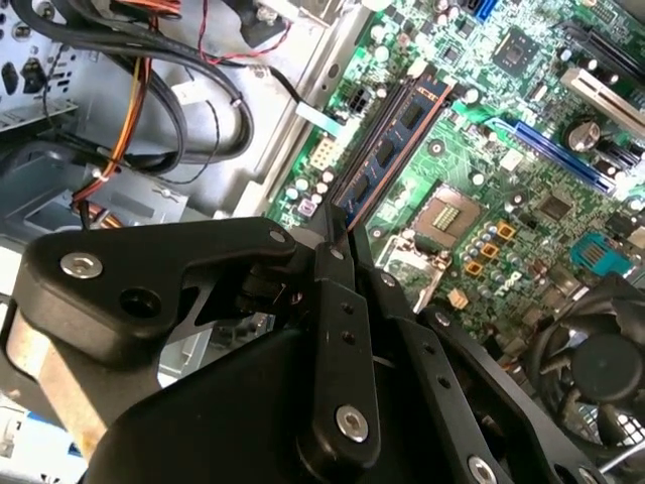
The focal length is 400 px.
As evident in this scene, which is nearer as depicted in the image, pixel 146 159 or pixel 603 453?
pixel 603 453

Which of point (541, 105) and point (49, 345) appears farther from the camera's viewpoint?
point (541, 105)

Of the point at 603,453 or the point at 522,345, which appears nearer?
the point at 603,453

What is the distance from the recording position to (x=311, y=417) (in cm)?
6.0

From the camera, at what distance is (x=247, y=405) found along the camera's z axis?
6.5 centimetres

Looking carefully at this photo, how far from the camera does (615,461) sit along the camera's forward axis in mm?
213

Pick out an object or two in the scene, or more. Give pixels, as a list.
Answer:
- thin ram [388, 151]

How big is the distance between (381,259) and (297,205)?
0.076 meters

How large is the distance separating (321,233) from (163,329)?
0.082m

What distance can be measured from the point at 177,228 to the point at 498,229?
0.865 ft

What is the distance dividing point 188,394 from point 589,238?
13.05 inches

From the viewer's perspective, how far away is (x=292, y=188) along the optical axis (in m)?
0.278

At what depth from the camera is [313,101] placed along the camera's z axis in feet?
0.878

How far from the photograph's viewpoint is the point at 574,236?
307mm

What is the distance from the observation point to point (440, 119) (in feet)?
0.870

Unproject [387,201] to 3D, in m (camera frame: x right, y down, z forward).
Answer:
(0.048, -0.029, 0.292)

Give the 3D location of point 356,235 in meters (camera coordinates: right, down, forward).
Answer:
(0.012, -0.002, 0.143)

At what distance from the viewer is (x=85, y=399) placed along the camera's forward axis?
0.195 feet
